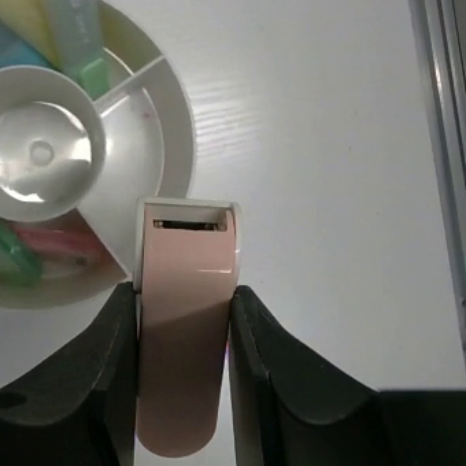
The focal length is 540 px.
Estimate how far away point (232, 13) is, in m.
0.35
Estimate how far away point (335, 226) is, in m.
0.38
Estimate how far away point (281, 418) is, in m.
0.06
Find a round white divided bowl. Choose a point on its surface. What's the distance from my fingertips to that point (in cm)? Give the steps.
Where the fingertips would meet: at (184, 292), depth ≈ 14.9 cm
Round white divided bowl: at (25, 128), depth ≈ 29.9 cm
Forward = object depth - fingertip depth = 29.9 - 14.9 = 15.0 cm
Right of the fingertips ≈ -9.1 cm
Down from the fingertips ≈ -6.9 cm
Straight-line distance = sqrt(forward^2 + right^2 + down^2) = sqrt(15.0^2 + (-9.1)^2 + (-6.9)^2) = 18.9 cm
